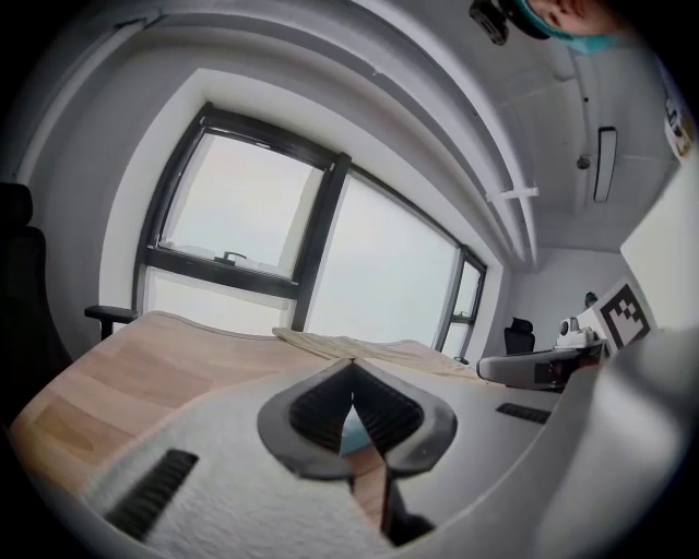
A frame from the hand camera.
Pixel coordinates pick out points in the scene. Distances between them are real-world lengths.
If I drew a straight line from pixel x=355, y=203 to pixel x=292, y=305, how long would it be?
Roughly 81.2cm.
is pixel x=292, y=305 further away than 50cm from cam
Yes
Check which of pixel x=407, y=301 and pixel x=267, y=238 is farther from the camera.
Pixel x=407, y=301 lies farther out.
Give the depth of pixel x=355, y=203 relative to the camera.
That's 112.1cm.
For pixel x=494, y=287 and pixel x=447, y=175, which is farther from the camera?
pixel x=494, y=287
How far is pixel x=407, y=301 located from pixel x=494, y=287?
I get 179.5cm.
